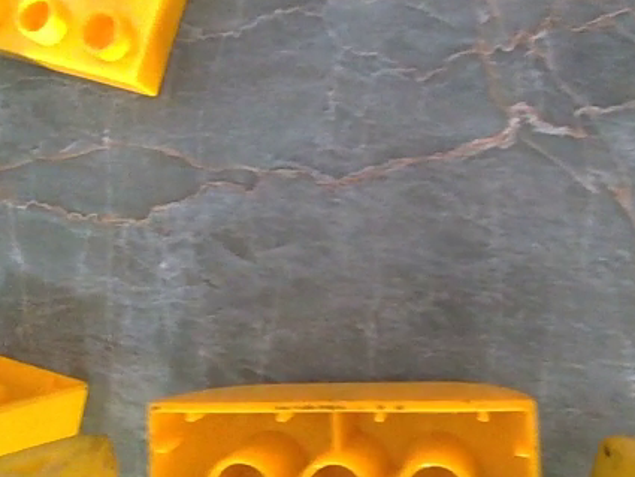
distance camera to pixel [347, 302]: 12 centimeters.
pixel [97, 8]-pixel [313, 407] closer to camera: Pixel [313, 407].
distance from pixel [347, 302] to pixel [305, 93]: 4 centimeters.
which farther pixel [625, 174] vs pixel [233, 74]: Pixel [233, 74].
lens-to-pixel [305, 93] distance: 12 centimeters.
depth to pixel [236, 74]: 13 centimeters.
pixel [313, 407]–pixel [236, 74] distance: 7 centimeters.
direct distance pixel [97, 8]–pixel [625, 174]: 11 centimeters.
